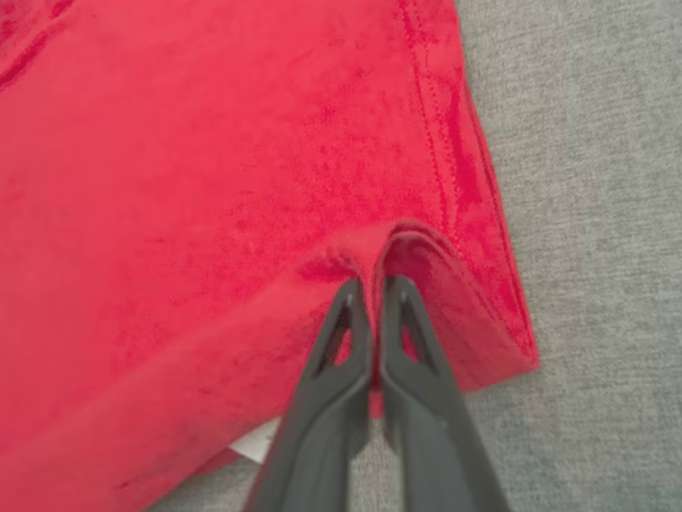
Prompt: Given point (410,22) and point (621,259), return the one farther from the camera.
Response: Point (410,22)

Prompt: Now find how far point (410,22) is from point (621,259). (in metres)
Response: 0.103 m

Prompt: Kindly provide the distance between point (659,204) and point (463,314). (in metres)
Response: 0.063 m

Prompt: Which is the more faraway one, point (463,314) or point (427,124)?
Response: Point (427,124)

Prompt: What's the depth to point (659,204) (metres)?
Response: 0.143 m

